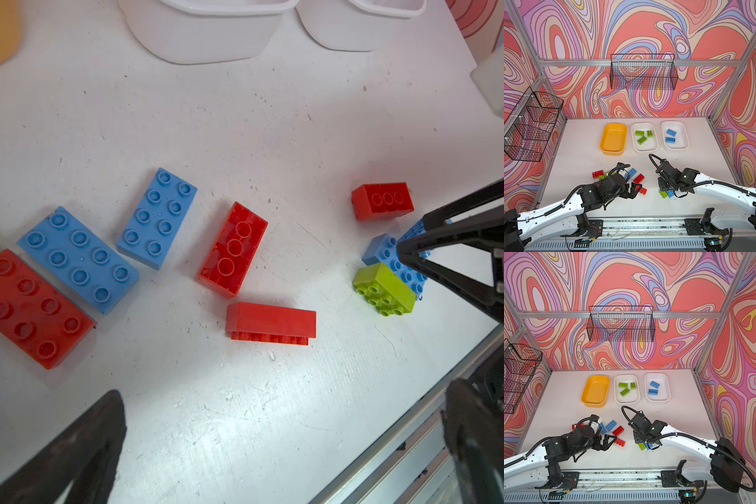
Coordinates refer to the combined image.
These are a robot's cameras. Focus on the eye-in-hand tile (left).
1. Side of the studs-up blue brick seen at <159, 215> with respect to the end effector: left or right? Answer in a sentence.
To grasp the studs-up blue brick seen at <159, 215>, the jaws have to slide left.
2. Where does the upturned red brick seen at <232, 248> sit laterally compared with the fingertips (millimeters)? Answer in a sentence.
Measured sideways from the fingers, the position of the upturned red brick seen at <232, 248> is 19 mm left.
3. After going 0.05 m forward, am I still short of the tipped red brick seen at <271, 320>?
Yep
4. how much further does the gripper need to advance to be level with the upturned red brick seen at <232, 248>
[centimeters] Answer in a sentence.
Projected onto the approach axis, the distance from the fingertips to the upturned red brick seen at <232, 248> comes to 13.4 cm.
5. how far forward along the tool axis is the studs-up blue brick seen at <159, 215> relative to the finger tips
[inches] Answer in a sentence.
Along the gripper's pointing direction, the studs-up blue brick seen at <159, 215> lies ahead of the fingertips by 5.1 in.
